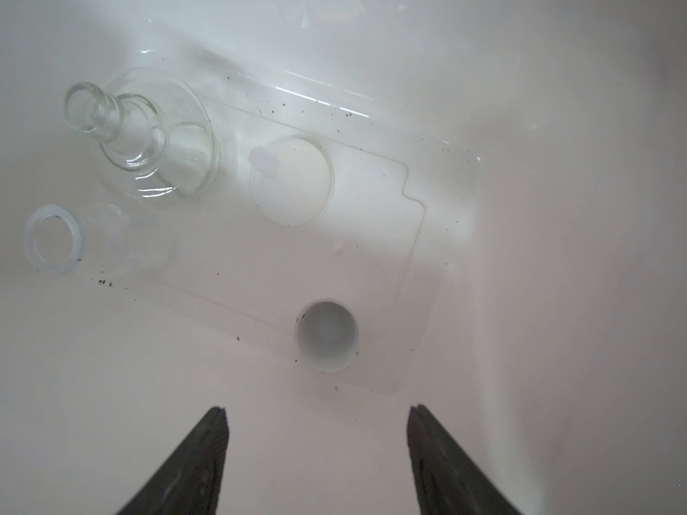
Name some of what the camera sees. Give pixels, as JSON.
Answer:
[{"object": "clear glass flask", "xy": [138, 133]}]

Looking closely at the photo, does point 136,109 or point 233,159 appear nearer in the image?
point 136,109

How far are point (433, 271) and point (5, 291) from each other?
357 millimetres

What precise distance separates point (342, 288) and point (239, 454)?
0.15 metres

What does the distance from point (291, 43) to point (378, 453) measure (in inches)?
11.57

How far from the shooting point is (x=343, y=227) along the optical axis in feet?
0.70

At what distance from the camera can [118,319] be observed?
8.71 inches

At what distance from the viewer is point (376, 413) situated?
22.4 cm

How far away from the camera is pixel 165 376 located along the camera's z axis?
0.735 feet

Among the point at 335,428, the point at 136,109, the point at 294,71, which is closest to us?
the point at 136,109

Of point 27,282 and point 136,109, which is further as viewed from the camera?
point 27,282

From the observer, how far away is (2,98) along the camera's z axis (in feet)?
0.68

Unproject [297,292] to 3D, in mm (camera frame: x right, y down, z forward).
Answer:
(-36, 25, 218)

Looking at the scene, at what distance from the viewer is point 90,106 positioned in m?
0.12

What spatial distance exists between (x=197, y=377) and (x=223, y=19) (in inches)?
10.13

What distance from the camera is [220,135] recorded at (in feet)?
0.69

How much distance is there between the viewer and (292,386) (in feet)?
0.73

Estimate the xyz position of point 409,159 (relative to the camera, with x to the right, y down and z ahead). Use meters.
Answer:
(0.045, -0.065, 0.209)
